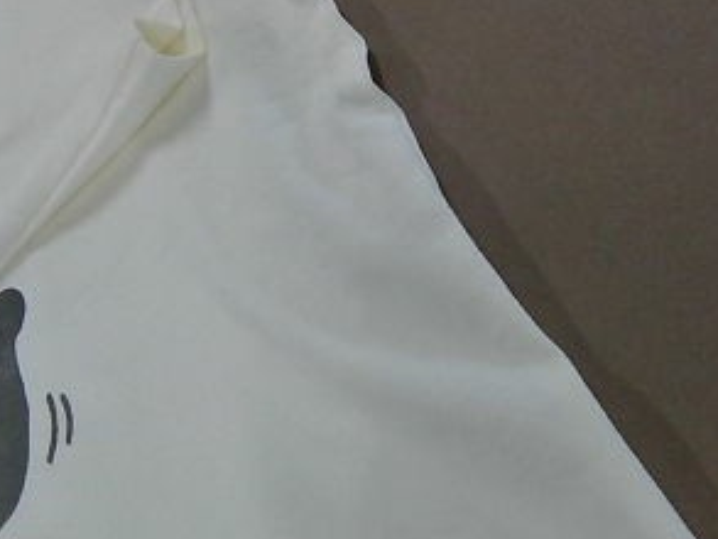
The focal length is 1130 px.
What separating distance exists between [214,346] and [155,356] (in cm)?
2.4

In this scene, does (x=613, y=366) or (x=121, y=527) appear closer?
(x=613, y=366)

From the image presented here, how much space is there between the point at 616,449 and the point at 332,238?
9.8cm

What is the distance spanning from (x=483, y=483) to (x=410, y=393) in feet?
0.099

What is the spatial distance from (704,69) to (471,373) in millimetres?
92

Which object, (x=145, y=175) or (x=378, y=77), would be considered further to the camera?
(x=145, y=175)

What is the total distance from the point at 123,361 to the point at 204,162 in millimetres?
66

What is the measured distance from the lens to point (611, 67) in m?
0.274

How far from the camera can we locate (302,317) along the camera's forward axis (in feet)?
1.032

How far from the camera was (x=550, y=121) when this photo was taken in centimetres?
28.2

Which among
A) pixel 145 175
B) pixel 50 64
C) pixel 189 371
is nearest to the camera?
pixel 189 371

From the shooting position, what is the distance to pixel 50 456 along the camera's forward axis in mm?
368

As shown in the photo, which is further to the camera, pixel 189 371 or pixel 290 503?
pixel 189 371

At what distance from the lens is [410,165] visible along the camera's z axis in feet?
0.979

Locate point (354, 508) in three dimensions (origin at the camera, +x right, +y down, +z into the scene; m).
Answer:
(-0.001, 0.061, 0.298)

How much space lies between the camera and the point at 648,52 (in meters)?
0.269

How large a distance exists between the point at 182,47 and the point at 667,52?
0.159 meters

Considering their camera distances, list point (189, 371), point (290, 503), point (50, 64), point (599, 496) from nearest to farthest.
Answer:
1. point (599, 496)
2. point (290, 503)
3. point (189, 371)
4. point (50, 64)

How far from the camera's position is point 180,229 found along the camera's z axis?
1.143 feet

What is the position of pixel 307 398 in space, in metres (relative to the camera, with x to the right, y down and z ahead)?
(-0.014, 0.035, 0.311)

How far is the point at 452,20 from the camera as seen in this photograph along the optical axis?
0.995 feet

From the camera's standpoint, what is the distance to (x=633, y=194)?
26.7 cm

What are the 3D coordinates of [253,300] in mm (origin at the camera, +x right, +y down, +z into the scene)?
(-30, 9, 326)
